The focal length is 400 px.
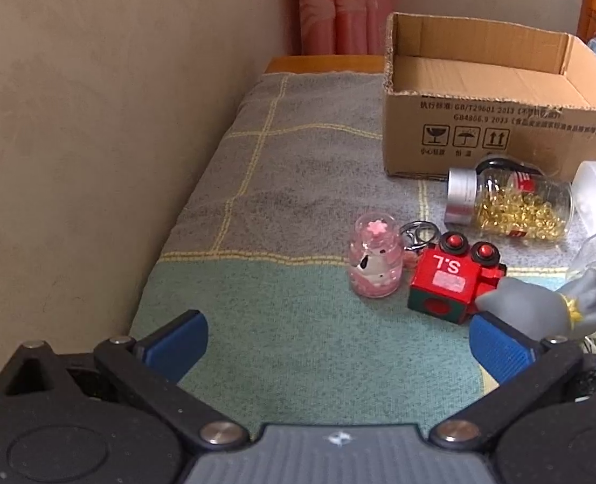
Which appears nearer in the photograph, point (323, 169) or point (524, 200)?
point (524, 200)

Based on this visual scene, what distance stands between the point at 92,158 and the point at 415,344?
0.726 ft

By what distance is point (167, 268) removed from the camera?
28.4cm

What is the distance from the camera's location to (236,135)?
38.6cm

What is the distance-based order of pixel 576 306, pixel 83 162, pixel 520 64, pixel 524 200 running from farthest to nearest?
pixel 520 64
pixel 524 200
pixel 83 162
pixel 576 306

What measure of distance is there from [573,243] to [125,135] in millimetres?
334

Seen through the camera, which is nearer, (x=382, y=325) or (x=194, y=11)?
(x=382, y=325)

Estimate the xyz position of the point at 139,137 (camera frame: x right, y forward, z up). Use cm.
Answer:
(-11.6, 26.8, 7.3)

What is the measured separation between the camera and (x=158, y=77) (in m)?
0.284

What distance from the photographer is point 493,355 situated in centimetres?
11.0

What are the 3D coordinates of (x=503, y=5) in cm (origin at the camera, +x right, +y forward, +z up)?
(70.9, 109.9, 83.5)

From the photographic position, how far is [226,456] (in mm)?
57

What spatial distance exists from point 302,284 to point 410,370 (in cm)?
8.9

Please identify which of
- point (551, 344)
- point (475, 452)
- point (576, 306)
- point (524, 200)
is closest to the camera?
point (475, 452)

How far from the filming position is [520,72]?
1.405 feet

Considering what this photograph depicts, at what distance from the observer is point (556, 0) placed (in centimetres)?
102.1

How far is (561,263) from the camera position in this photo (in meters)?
0.242

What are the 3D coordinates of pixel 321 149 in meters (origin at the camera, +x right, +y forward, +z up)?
(0.021, 0.350, 0.081)

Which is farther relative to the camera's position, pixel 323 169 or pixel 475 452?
pixel 323 169

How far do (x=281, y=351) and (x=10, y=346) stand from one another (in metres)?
0.151

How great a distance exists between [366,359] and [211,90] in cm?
30.8

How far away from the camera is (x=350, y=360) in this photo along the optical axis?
8.63 inches

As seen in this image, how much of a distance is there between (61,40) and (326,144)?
242 mm
